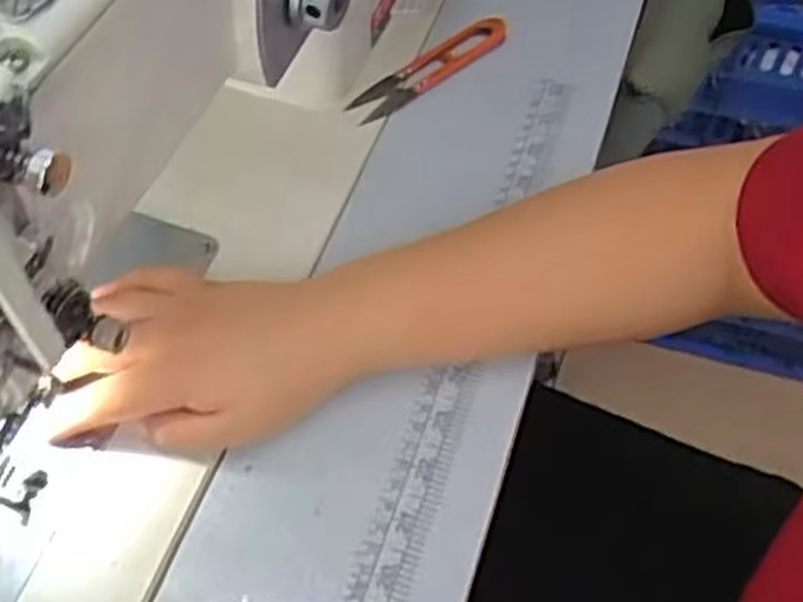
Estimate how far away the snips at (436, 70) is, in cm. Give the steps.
Edge pixels: (347, 111), (500, 17)
Physical span ≈ 11.3 cm
Span in the image = √((500 − 347)² + (111 − 17)²) = 180 px
Focal length ≈ 930 px
Distance = focal length × physical span / span in the image = 930 × 11.3 / 180 = 58.4 cm
